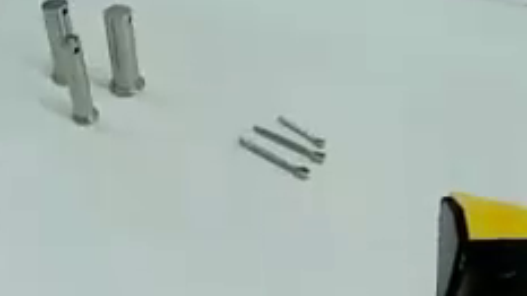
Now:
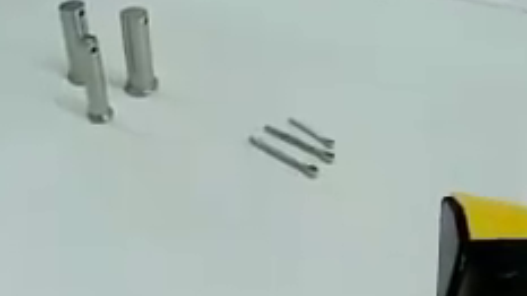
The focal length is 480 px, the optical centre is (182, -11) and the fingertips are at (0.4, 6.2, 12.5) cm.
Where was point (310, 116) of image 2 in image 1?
[300, 115]
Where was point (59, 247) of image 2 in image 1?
[47, 252]
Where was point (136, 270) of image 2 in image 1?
[125, 274]
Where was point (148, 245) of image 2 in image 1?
[136, 249]
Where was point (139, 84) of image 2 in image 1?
[124, 84]
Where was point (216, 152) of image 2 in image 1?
[205, 153]
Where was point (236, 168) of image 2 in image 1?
[225, 169]
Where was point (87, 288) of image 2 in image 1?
[75, 293]
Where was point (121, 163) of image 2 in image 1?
[108, 165]
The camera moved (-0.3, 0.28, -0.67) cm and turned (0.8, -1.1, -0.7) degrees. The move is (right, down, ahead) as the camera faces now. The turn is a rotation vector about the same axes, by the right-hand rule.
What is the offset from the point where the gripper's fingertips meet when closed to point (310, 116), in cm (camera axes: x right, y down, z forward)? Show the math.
Same point in image 1: (300, 115)
Lens distortion: small
With the camera's turn undone = (300, 115) rotated by (-0.8, 1.1, 0.7) degrees = (309, 124)
Shift in y = 124 − 116 = 8 px, too small to triangulate
Estimated depth ≈ 31.6 cm
Right of the camera ≈ 8.9 cm
Down from the camera ≈ 8.8 cm
From the fingertips = (right, down, depth) − fingertips = (8.9, 8.8, 31.6) − (0.4, 6.2, 12.5) = (8.5, 2.6, 19.1) cm
Between the fingers? no
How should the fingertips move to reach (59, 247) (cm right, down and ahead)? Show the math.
Same point in image 1: (47, 252)
Lens distortion: too large to triangulate
Estimated depth ≈ 22.2 cm
Right of the camera ≈ -6.5 cm
Down from the camera ≈ 13.7 cm
From the fingertips = (right, down, depth) − fingertips = (-6.5, 13.7, 22.2) − (0.4, 6.2, 12.5) = (-6.9, 7.5, 9.7) cm
Between the fingers? no
